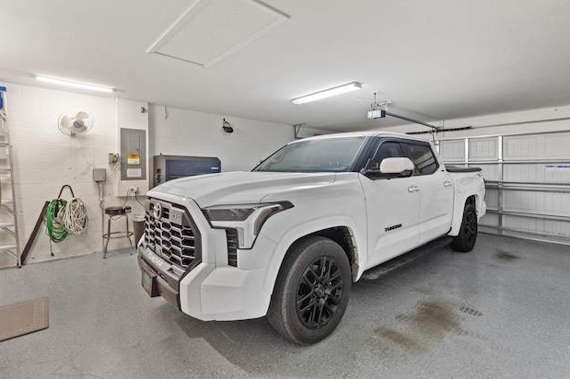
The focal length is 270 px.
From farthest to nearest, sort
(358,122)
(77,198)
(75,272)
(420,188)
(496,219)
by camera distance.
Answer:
(358,122) > (496,219) > (77,198) > (75,272) > (420,188)

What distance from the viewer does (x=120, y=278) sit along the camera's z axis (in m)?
3.52

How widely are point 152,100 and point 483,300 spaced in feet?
19.2

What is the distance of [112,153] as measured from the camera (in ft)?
16.1

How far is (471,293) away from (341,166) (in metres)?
2.10

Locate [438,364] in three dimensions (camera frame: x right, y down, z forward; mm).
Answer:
(1060, 1209, 1857)

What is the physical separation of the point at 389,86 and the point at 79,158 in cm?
529

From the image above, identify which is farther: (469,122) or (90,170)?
(469,122)

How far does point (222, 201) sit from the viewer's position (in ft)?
5.50

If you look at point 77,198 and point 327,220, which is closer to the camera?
point 327,220

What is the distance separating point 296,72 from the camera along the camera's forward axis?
142 inches

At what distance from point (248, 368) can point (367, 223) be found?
1.43m

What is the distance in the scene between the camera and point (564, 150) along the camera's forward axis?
5.28 meters

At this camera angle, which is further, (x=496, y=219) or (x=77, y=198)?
(x=496, y=219)

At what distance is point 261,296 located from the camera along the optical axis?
1670mm

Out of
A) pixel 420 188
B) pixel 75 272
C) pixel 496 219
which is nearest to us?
pixel 420 188

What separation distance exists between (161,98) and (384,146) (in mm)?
4117

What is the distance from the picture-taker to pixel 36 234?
429 cm

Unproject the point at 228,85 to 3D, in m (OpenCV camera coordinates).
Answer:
(-0.86, -1.60, 4.14)

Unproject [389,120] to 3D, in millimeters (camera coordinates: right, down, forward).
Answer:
(2748, -1819, 7093)

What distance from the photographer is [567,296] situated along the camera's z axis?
2923 millimetres

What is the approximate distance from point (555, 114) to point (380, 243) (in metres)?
5.90

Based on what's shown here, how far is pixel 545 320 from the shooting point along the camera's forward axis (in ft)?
8.02
